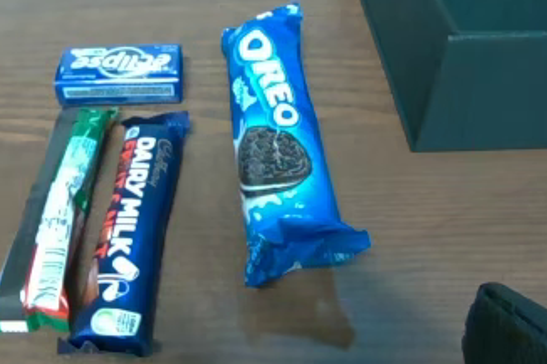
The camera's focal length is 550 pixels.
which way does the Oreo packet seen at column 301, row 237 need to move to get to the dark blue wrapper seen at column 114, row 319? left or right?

Left.

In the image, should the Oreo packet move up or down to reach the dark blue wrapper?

Down.

